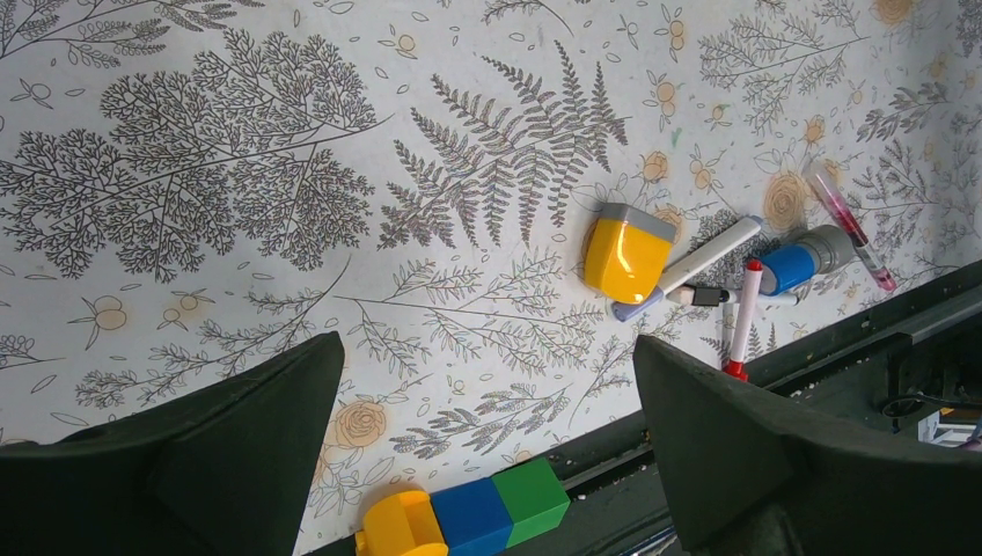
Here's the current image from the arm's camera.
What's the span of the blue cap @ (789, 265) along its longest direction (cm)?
3.8
